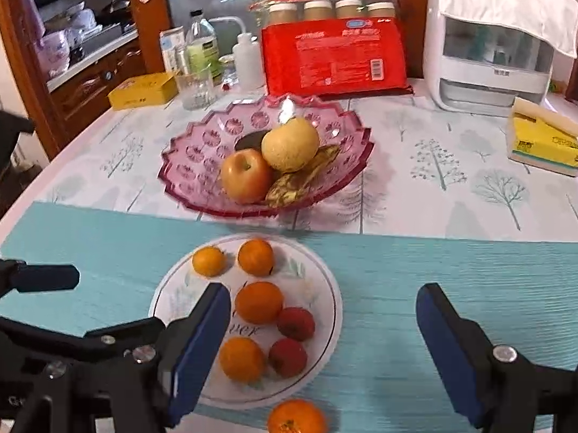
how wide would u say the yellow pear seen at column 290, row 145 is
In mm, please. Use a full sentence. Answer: In reality, the yellow pear seen at column 290, row 145 is 71 millimeters wide.
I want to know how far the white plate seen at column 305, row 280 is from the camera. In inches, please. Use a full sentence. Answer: The camera sees the white plate seen at column 305, row 280 at a depth of 13.2 inches.
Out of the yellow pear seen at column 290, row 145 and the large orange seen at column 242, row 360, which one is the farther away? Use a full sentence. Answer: Of the two, the yellow pear seen at column 290, row 145 and the large orange seen at column 242, row 360, the farther is the yellow pear.
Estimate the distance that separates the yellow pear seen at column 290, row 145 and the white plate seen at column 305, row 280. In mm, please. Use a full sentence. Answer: The estimated distance from the white plate seen at column 305, row 280 to the yellow pear seen at column 290, row 145 is 156 millimeters.
